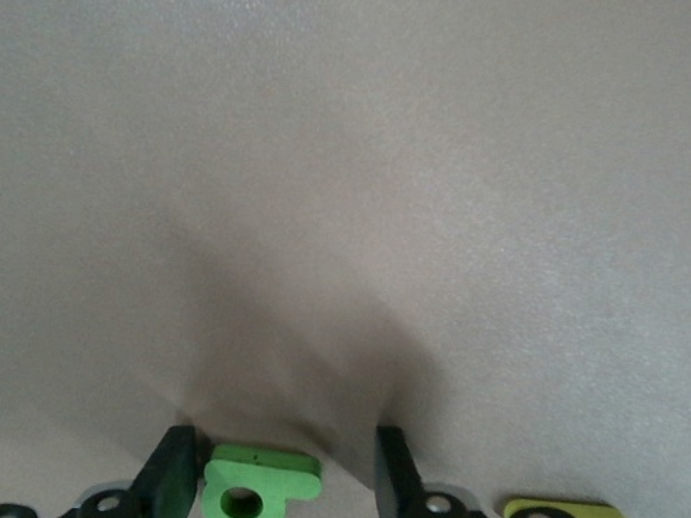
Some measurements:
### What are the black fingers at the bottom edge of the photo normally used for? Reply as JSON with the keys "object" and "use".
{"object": "gripper fingers", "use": "grasping and holding objects"}

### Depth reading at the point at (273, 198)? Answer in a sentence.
The point at (273, 198) is at a depth of 141 millimetres.

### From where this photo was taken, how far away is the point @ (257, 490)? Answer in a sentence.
Along the camera's viewing axis, the point @ (257, 490) is 147 millimetres out.

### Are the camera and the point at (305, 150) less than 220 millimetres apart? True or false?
true

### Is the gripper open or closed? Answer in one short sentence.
The gripper is open.

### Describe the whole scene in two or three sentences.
Most of the view is a plain, greyish-beige surface with soft shadows on it. Along the bottom edge are two black fingers, with a flat bright green piece with a round hole in it between them. A yellowish piece is partly visible near the bottom right corner.

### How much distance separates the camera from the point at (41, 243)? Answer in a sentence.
From the lens, the point at (41, 243) is about 143 millimetres away.

